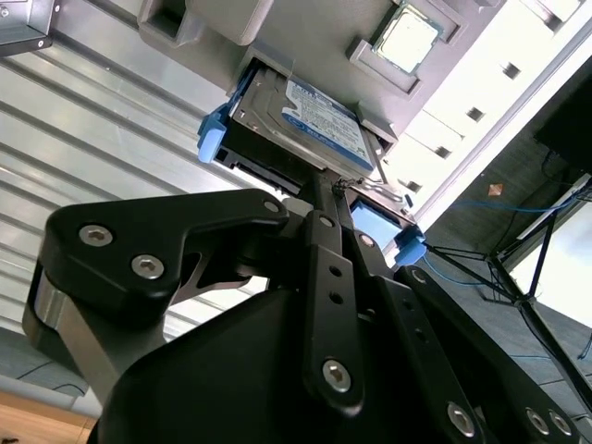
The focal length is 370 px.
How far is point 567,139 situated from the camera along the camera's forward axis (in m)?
1.017

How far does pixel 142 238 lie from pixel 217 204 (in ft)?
0.085

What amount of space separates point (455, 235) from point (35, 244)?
50.77 inches

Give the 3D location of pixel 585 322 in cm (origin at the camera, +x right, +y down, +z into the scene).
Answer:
(112.3, 39.7, 140.1)

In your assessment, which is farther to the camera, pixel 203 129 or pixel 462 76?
pixel 462 76

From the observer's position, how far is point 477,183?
1224mm

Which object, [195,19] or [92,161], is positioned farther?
[92,161]

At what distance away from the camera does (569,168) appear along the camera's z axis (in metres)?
1.152

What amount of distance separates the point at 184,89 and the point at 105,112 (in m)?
0.073

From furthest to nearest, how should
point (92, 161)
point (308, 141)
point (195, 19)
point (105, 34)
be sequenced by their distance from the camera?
point (92, 161), point (105, 34), point (195, 19), point (308, 141)

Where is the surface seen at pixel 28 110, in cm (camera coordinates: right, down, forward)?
(-22.6, -9.3, 30.7)

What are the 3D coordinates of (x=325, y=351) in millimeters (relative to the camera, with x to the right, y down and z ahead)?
(6, 24, 67)

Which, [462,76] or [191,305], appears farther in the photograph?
[191,305]

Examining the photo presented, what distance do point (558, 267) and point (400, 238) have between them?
136.4 centimetres

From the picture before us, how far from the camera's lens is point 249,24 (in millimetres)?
142

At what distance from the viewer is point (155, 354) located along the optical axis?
6.2 centimetres

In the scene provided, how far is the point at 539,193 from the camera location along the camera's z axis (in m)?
1.221

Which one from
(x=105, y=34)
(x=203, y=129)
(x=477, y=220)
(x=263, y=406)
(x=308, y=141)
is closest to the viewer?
(x=263, y=406)

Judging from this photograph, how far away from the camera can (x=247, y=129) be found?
6.09 inches

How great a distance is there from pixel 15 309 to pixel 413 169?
1.561 ft

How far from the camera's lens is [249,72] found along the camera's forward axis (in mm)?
242

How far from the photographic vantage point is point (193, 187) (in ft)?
1.129
